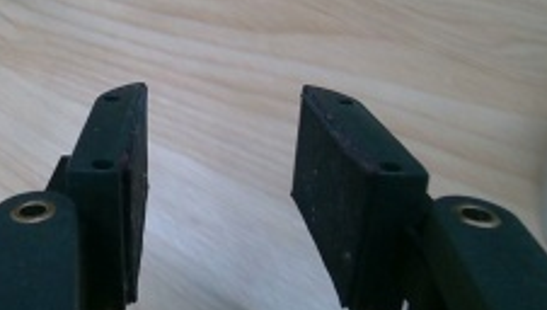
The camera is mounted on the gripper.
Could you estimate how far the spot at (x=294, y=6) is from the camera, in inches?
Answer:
roughly 8.1 in
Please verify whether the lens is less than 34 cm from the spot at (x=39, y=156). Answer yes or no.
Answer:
yes
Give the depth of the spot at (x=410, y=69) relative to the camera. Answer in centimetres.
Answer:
roughly 19.0 cm
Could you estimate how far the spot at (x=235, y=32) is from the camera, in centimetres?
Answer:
roughly 19.1 cm
